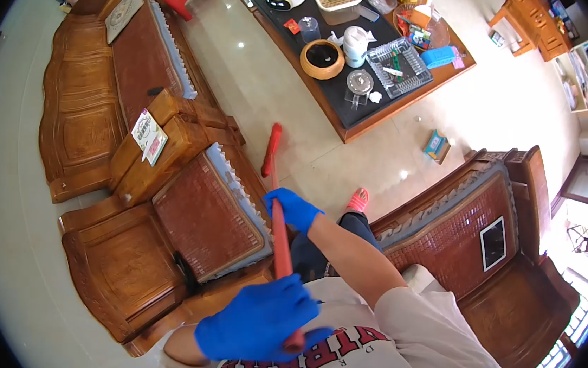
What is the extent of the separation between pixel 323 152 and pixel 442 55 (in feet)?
2.715

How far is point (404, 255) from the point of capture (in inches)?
30.17

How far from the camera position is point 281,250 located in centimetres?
31.8

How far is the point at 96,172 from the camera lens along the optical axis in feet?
2.649

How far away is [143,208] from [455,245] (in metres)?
1.552

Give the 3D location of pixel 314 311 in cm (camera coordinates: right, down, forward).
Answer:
(2.0, 12.5, 18.6)

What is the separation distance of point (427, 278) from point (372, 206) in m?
0.554

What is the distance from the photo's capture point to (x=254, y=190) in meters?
1.142

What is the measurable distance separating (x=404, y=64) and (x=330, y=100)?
292 millimetres

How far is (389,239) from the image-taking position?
802mm

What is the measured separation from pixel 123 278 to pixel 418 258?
133.4cm

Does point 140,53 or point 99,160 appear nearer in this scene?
point 99,160

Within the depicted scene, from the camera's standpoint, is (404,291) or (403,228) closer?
(404,291)

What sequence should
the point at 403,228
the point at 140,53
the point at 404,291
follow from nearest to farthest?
the point at 404,291 → the point at 403,228 → the point at 140,53

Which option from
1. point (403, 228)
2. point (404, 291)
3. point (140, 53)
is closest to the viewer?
point (404, 291)

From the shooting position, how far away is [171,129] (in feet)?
2.349

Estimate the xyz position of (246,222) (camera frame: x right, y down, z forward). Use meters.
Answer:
(-0.201, 0.164, 0.899)

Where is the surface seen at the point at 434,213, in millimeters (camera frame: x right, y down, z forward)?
(584, 127, 759)

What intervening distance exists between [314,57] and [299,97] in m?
0.569

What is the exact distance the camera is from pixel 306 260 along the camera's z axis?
0.713 m

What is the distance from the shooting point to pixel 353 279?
1.163 feet

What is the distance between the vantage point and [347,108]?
2.107ft
